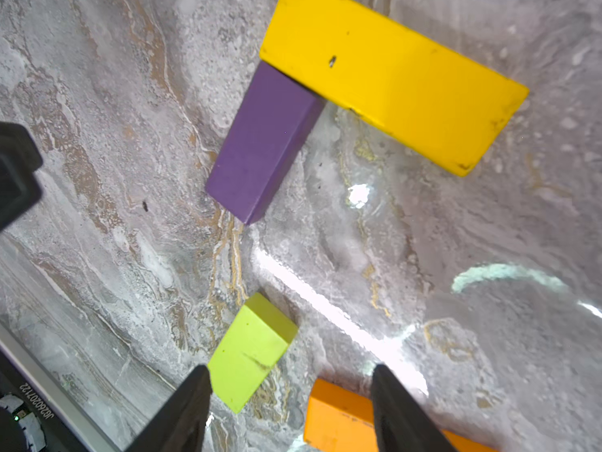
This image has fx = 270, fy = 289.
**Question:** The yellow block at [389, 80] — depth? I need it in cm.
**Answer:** 9.8 cm.

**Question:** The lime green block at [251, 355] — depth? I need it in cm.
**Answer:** 14.2 cm.

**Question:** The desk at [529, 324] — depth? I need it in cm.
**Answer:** 11.3 cm.

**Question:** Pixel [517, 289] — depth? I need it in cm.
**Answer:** 11.2 cm.

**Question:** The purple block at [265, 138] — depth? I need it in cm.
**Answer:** 11.6 cm.

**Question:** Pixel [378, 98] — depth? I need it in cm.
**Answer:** 10.0 cm.

